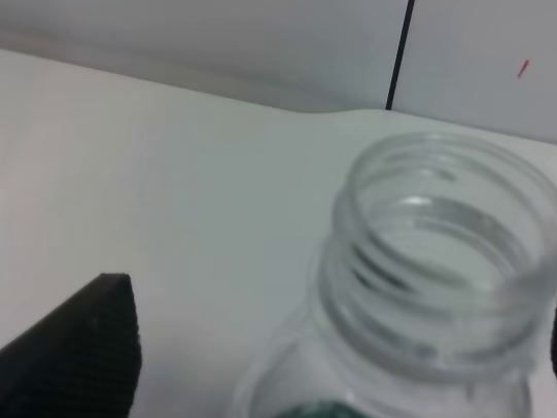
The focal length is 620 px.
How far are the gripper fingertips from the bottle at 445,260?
20.3 centimetres from the fingertips.
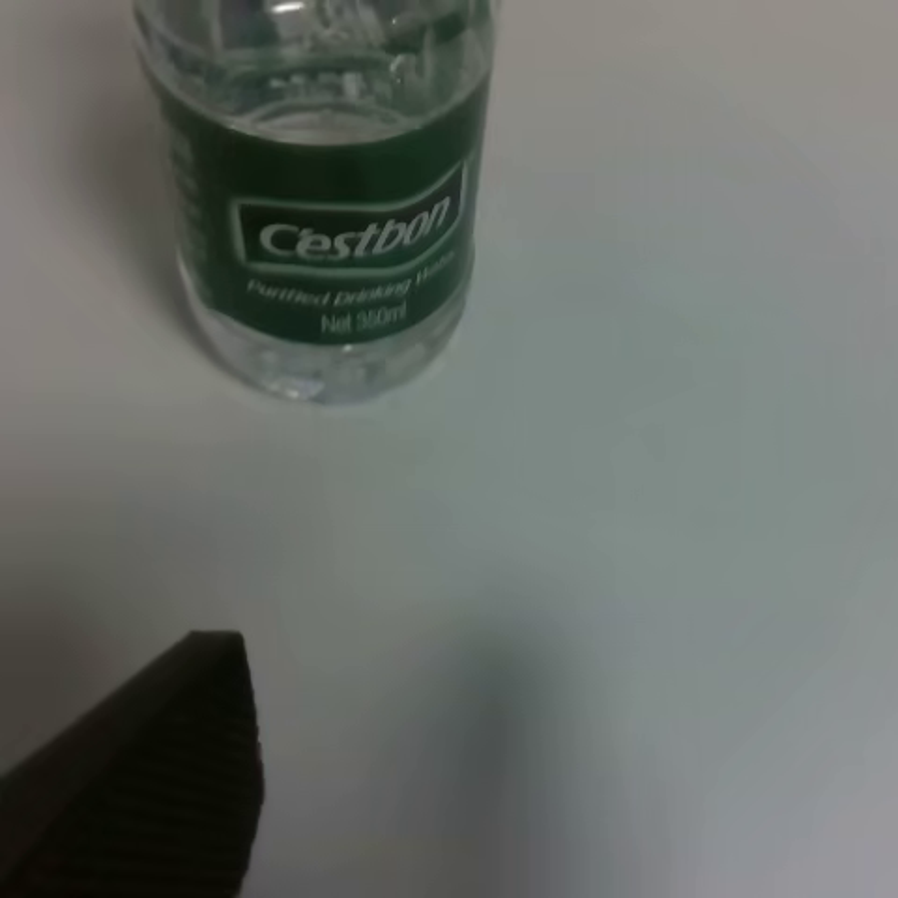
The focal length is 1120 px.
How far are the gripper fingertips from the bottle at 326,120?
11.2 centimetres from the fingertips.
